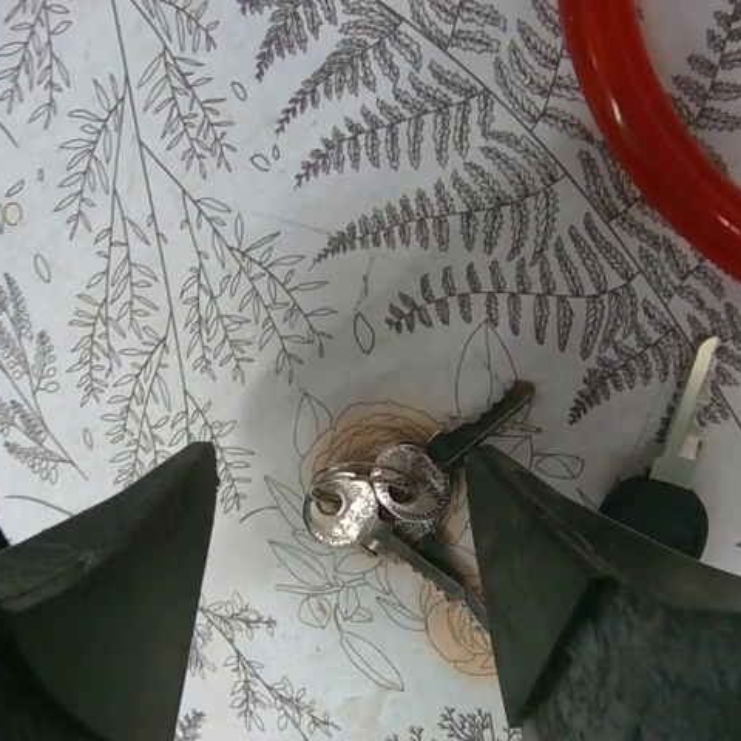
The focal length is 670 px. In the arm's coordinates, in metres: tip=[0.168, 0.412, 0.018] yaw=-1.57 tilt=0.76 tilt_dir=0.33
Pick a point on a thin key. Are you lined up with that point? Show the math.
Thin key: pixel (459, 440)
Spot straight below the gripper: (356, 446)
Offset right in the image ≈ 0.025 m
Offset up in the image ≈ 0.004 m
Image right, in the arm's axes = (cos(yaw), sin(yaw)) = (cos(-1.57), sin(-1.57)) = (0.001, -1.000)
Image up, in the arm's axes = (-sin(yaw), cos(yaw)) = (1.000, 0.001)
Move = offset right × image right + offset up × image up = 0.025 × (0.001, -1.000) + 0.004 × (1.000, 0.001) = (0.004, -0.025) m
Target = tip + move = (0.168, 0.412) + (0.004, -0.025) = (0.172, 0.387) m
Distance to move = √(0.004² + (-0.025)²) = 0.025 m
Lined up (within 0.02 m)? 0.025 ≥ 0.02, so no
